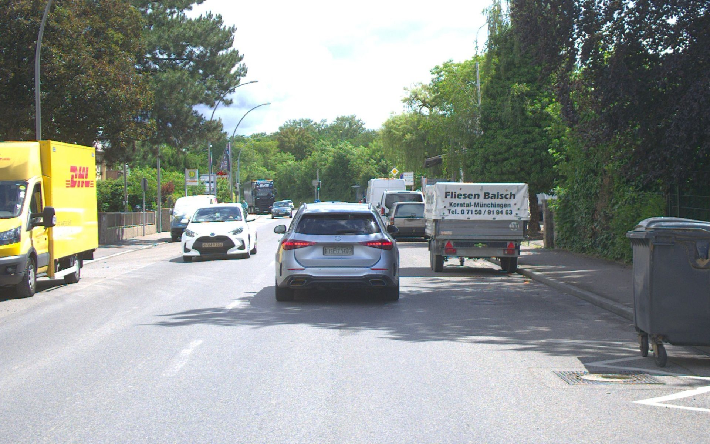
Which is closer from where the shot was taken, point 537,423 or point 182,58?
point 537,423

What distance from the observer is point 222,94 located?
48984 mm

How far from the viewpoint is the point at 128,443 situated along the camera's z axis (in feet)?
26.0

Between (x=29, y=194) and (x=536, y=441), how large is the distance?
53.9ft

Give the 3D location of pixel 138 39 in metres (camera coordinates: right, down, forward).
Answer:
(-7.56, -6.24, 44.77)

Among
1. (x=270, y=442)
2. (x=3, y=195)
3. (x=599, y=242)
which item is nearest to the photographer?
(x=270, y=442)

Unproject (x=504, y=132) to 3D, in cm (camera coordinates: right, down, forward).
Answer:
(514, -286, 4296)

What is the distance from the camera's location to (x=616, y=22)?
20914mm

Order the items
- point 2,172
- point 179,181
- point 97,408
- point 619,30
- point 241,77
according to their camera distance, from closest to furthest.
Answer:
point 97,408, point 619,30, point 2,172, point 241,77, point 179,181

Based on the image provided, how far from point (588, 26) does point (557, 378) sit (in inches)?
406

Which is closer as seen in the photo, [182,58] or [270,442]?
[270,442]

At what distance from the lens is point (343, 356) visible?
40.1 ft

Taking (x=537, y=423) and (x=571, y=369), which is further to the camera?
(x=571, y=369)

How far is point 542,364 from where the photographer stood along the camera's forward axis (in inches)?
463

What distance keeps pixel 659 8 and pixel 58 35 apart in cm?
2562

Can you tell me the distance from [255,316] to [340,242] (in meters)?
1.65

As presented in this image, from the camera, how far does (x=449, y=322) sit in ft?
51.2

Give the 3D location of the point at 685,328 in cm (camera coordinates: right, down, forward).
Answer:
(294, 97, 1117)

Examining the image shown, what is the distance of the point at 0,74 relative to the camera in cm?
3862

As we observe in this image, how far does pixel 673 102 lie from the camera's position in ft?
63.2

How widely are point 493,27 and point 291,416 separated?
3570 cm

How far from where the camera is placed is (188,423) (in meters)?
8.68

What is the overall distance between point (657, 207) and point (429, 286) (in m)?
4.51
